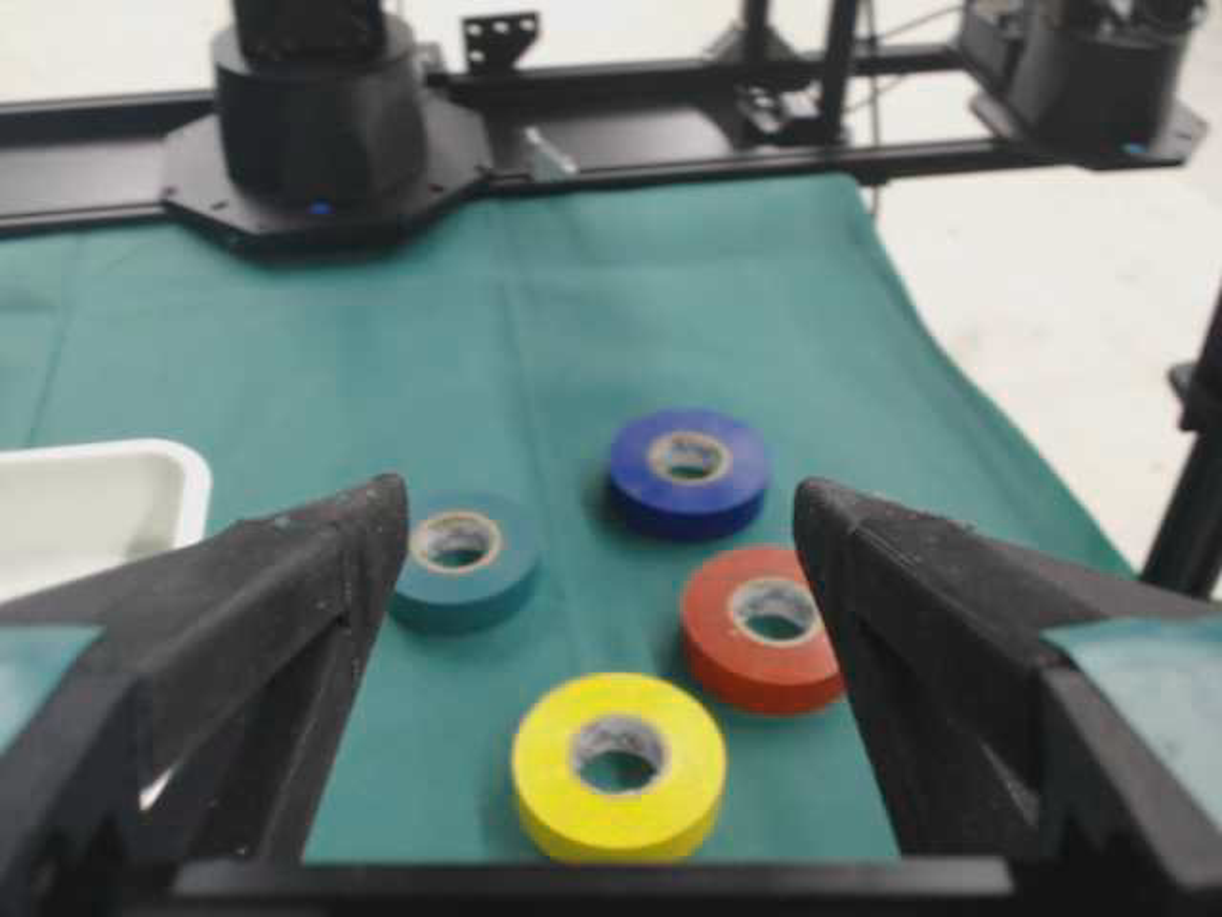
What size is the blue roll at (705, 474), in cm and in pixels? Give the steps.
Real span: about 7.3 cm
Opposite edges: (610, 474), (768, 474)
Span in pixels = 768 - 610 = 158 px
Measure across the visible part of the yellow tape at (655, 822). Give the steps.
Real span: about 7.5 cm
Opposite edges: (512, 768), (724, 768)
Span in pixels = 724 - 512 = 212 px
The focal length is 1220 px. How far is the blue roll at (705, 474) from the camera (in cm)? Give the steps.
Depth = focal length * real span / span in pixels = 1220 * 7.3 / 158 = 56.4 cm
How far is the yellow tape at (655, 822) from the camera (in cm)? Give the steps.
Depth = focal length * real span / span in pixels = 1220 * 7.5 / 212 = 43.2 cm
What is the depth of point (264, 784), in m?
0.13
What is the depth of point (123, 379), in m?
0.64
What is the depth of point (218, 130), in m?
0.82
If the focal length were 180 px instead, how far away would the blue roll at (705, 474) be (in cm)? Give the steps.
Depth = focal length * real span / span in pixels = 180 * 7.3 / 158 = 8.3 cm
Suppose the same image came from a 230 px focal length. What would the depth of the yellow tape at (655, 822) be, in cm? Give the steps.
Depth = focal length * real span / span in pixels = 230 * 7.5 / 212 = 8.1 cm
